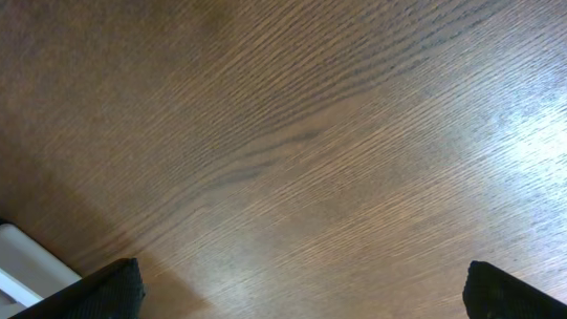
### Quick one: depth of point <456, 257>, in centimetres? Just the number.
25.0

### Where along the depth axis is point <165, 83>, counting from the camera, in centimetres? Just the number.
21.0

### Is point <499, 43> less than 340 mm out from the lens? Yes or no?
yes

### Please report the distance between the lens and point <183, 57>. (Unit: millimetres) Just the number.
200

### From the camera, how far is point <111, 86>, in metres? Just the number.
0.216

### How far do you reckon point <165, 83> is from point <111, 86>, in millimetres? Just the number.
35

